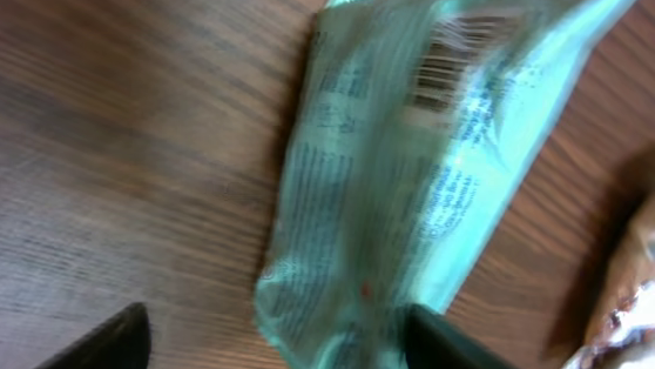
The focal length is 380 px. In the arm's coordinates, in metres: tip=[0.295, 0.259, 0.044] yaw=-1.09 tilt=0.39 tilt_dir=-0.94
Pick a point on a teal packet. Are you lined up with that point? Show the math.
Teal packet: pixel (409, 199)
Going straight down, the gripper lands at: (225, 236)
Gap right in the image ≈ 0.031 m
Gap up in the image ≈ 0.033 m
Image right, in the arm's axes = (cos(yaw), sin(yaw)) = (cos(-1.09), sin(-1.09)) = (0.462, -0.887)
Image up, in the arm's axes = (-sin(yaw), cos(yaw)) = (0.887, 0.462)
Move = gap right × image right + gap up × image up = 0.031 × (0.462, -0.887) + 0.033 × (0.887, 0.462) = (0.044, -0.012) m
New position = tip + move = (0.295, 0.259) + (0.044, -0.012) = (0.339, 0.247) m
Distance to move = √(0.044² + (-0.012)²) = 0.046 m
Lined up (within 0.02 m)? 0.046 ≥ 0.02, so no
